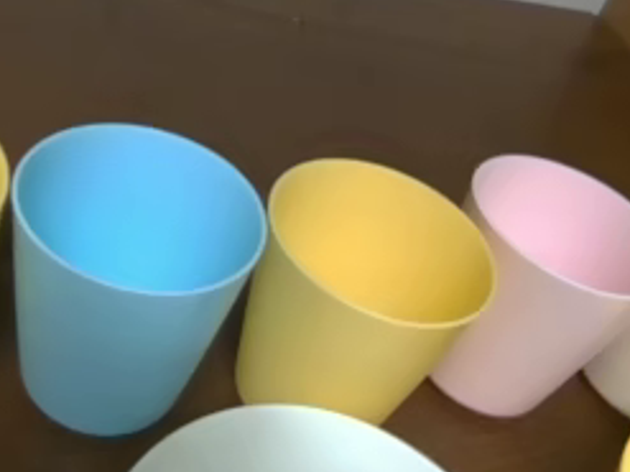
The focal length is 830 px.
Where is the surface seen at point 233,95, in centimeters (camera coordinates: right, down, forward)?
(-4.7, -7.9, 46.4)

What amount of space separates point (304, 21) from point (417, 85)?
91 millimetres

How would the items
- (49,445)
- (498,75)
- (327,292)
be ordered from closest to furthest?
1. (327,292)
2. (49,445)
3. (498,75)

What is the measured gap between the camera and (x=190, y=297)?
0.219m

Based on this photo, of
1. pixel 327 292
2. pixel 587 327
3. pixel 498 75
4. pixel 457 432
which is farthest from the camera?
pixel 498 75

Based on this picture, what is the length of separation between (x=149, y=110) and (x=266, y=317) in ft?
0.642

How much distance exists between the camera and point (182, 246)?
0.283m

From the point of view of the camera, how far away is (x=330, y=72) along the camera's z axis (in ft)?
1.706

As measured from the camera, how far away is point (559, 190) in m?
0.338

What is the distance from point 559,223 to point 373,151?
0.143m

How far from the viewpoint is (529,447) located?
1.091 ft

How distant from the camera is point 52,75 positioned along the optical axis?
42.3cm

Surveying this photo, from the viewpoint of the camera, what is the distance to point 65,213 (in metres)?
0.268

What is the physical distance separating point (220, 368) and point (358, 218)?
3.00 inches

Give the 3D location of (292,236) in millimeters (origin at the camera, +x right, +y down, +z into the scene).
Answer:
(-9, 0, 293)

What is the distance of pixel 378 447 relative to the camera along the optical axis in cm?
24.9

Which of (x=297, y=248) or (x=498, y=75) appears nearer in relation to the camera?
(x=297, y=248)

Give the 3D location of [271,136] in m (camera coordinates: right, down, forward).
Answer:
(-0.024, -0.053, 0.443)

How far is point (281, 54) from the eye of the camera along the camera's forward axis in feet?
1.702

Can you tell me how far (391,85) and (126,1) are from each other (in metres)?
0.176

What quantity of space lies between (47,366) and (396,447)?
108 millimetres

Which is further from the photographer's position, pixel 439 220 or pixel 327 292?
pixel 439 220

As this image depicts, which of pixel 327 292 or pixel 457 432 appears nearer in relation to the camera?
pixel 327 292
